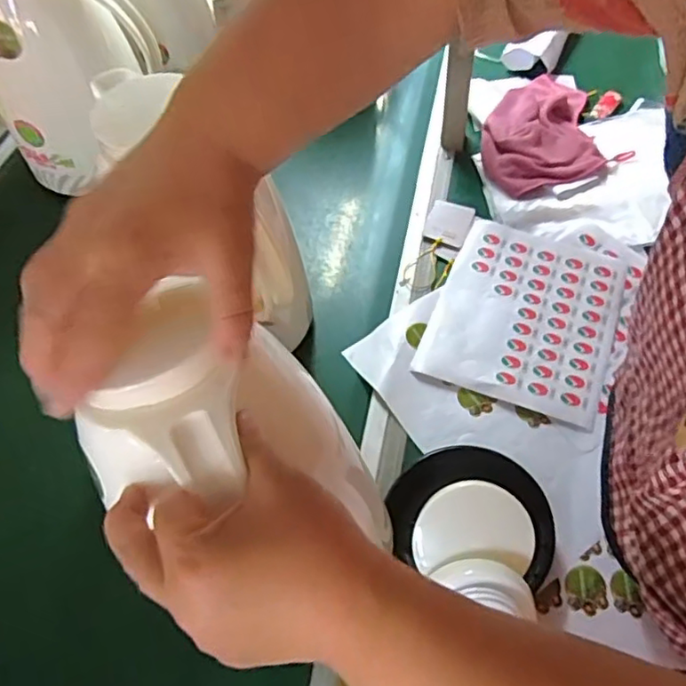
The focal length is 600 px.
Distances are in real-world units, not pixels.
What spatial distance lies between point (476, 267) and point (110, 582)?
19.34 inches

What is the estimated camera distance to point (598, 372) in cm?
58.1

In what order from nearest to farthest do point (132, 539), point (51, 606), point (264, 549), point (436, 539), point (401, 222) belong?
point (264, 549) → point (132, 539) → point (436, 539) → point (51, 606) → point (401, 222)

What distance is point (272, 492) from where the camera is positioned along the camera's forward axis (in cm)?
27.5

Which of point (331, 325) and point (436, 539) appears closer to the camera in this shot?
point (436, 539)

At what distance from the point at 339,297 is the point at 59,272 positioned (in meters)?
0.41

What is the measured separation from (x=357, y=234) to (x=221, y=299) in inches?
17.79

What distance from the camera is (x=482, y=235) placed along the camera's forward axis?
2.292 ft

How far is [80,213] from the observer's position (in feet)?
0.99

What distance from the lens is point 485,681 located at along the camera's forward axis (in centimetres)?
23.2

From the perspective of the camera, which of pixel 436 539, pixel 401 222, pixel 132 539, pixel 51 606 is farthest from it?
pixel 401 222

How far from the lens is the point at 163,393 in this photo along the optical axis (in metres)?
0.31

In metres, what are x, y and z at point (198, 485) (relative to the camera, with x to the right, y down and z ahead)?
(-0.063, 0.065, 0.287)

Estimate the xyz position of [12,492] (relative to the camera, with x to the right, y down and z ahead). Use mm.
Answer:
(-321, 150, 654)

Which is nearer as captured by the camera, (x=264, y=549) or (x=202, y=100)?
(x=264, y=549)

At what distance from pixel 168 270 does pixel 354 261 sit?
1.430 ft

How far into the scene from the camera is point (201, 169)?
29.7 centimetres

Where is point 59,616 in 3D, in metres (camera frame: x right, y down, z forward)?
(-0.252, 0.250, 0.593)

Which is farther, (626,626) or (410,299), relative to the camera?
(410,299)

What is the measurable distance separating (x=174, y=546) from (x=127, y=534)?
4.2cm

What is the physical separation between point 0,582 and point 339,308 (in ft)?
1.34

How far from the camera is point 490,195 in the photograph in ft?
2.40

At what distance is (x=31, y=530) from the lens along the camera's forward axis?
0.64m
